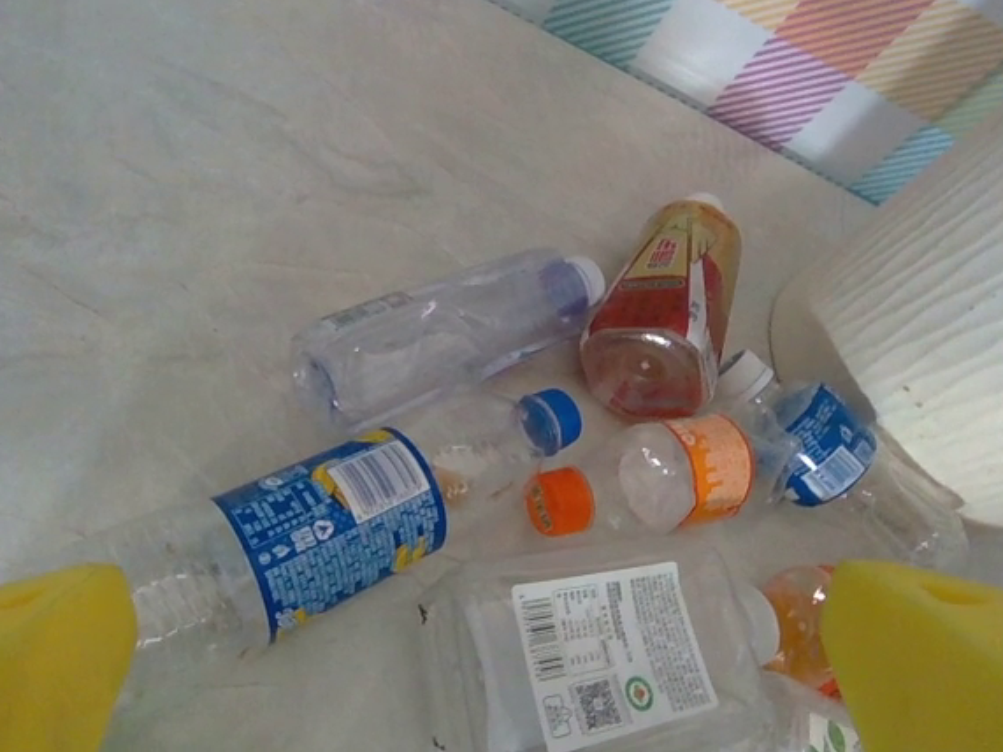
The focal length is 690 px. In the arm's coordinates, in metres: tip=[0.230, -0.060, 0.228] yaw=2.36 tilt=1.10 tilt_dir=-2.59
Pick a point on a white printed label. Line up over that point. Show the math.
White printed label: at (606, 645)
Spot straight below the gripper: (236, 725)
Error right in the image ≈ 0.132 m
Error up in the image ≈ 0.028 m
Image right, in the arm's axes = (cos(yaw), sin(yaw)) = (cos(2.36), sin(2.36)) = (-0.710, 0.704)
Image up, in the arm's axes = (-sin(yaw), cos(yaw)) = (-0.704, -0.710)
Move = error right × image right + error up × image up = 0.132 × (-0.710, 0.704) + 0.028 × (-0.704, -0.710) = (-0.113, 0.073) m
Target = tip + move = (0.230, -0.060) + (-0.113, 0.073) = (0.117, 0.013) m
Distance to move = √((-0.113)² + 0.073²) = 0.135 m
Lined up before moving (within 0.02 m)? 0.135 ≥ 0.02, so no
